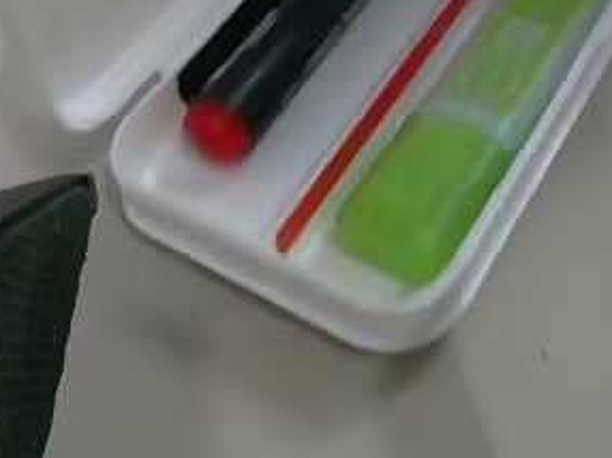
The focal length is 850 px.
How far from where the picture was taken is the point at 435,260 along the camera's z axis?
0.569 ft

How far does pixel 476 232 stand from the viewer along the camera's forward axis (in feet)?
0.547

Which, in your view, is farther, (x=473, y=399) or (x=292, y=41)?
(x=292, y=41)

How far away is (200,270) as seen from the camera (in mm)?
187

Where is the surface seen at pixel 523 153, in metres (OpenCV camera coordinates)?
(0.046, -0.016, 0.178)

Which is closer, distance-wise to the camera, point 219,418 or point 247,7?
point 219,418

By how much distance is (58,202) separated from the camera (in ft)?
0.307

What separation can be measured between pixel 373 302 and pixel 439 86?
2.51 inches

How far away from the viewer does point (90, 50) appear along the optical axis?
0.586 feet

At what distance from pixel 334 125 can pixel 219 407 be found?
0.075 m

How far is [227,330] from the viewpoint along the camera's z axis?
6.97 inches

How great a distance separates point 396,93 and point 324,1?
3.2cm

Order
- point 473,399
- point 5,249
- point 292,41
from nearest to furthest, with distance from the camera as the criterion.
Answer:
point 5,249 < point 473,399 < point 292,41

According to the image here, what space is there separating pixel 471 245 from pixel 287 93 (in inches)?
2.60

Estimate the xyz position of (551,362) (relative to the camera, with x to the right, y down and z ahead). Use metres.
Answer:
(0.046, 0.025, 0.162)

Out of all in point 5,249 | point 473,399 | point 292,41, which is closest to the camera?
point 5,249

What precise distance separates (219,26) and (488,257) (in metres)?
0.090

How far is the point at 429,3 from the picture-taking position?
0.737ft

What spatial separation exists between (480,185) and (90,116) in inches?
3.35

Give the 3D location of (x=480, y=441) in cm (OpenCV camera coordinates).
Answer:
(3.2, 3.8, 15.5)

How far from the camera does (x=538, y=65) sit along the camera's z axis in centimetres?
19.8

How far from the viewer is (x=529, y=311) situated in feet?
0.555
